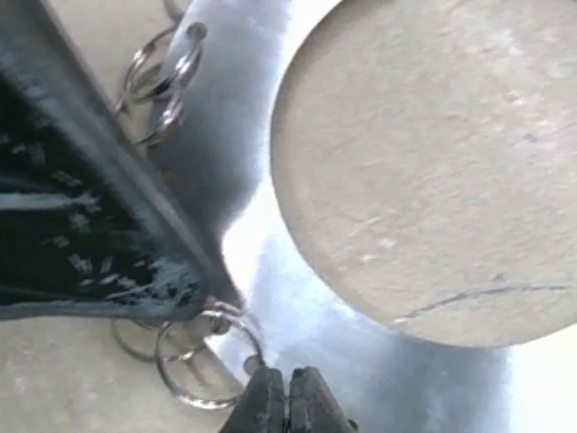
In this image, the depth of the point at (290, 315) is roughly 16.2 centimetres.
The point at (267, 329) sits 16.2 centimetres from the camera.
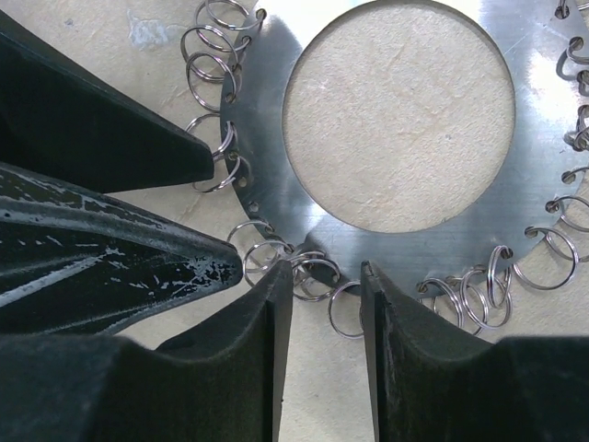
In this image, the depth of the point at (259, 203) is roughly 17.0 centimetres.
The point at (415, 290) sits 15.5 centimetres from the camera.
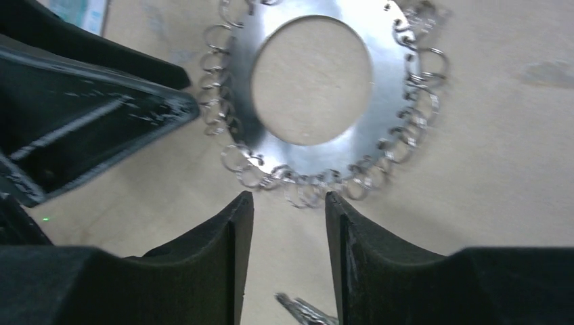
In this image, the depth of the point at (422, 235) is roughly 18.5 centimetres.
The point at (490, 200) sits 17.0 centimetres from the camera.
